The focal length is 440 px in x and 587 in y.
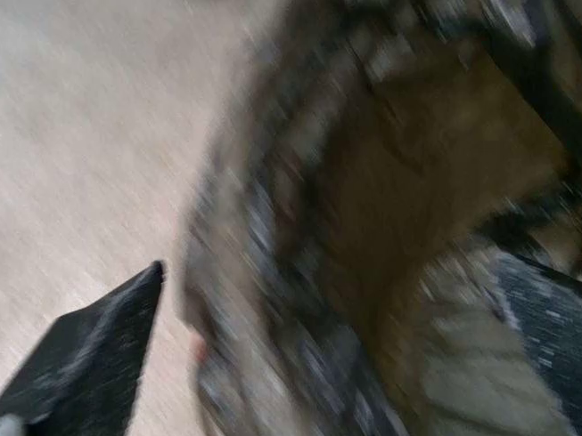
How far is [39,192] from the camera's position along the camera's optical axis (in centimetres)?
48.8

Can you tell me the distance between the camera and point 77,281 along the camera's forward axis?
0.416 meters

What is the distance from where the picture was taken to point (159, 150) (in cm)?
46.1

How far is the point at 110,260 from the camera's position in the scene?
0.416 meters

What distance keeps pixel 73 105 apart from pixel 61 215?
0.130 meters

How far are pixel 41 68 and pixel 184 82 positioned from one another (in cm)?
23.9

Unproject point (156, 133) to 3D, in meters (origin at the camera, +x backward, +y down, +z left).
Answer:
(-0.474, -0.068, 0.144)

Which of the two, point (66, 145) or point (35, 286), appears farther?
point (66, 145)

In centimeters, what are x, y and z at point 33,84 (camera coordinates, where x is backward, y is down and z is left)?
(-58.4, -13.3, 34.2)

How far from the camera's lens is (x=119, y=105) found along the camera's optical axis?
1.683ft

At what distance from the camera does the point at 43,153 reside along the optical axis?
515 mm

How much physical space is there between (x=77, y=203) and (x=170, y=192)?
0.367 ft

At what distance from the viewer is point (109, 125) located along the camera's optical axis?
50.2 centimetres

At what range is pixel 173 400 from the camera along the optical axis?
13.12 inches

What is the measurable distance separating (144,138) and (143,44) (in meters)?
0.128

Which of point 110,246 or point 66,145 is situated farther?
point 66,145

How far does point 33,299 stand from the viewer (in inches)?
16.57

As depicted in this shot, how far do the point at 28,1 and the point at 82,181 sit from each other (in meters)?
0.360

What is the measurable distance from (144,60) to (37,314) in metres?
0.256

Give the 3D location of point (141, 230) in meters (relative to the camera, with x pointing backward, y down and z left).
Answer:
(-0.419, 0.010, 0.143)
